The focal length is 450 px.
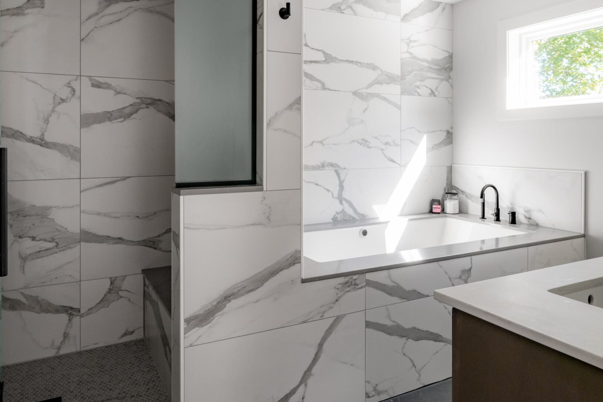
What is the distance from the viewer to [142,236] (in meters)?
2.57

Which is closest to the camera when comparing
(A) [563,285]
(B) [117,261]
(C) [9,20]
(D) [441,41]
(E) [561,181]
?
(A) [563,285]

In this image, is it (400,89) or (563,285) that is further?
(400,89)

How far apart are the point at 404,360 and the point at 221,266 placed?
1.09m

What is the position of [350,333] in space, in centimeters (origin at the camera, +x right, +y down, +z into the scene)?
(22, 60, 211)

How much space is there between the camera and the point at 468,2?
3650 millimetres

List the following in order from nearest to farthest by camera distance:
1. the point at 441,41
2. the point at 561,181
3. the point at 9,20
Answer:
the point at 9,20, the point at 561,181, the point at 441,41

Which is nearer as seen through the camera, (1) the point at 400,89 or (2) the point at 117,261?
(2) the point at 117,261

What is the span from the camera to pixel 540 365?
1.02 meters

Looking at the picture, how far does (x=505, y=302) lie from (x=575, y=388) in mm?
234

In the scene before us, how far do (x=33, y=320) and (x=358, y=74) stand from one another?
8.67 ft

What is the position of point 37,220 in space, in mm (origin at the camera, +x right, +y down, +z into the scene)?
(-1392, 100, 2285)

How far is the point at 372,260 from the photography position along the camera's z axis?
2.28 m

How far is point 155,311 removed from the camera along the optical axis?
2257 millimetres

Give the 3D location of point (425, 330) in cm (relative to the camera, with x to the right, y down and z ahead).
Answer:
(62, 64, 234)

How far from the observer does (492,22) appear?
3.46 m

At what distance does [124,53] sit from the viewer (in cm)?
241

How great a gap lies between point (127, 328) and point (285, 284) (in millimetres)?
1182

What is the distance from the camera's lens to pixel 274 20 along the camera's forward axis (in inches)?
72.6

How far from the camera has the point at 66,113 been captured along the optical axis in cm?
230

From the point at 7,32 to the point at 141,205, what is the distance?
1.12 meters

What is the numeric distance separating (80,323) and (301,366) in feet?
4.23

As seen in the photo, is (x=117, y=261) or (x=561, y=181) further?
(x=561, y=181)
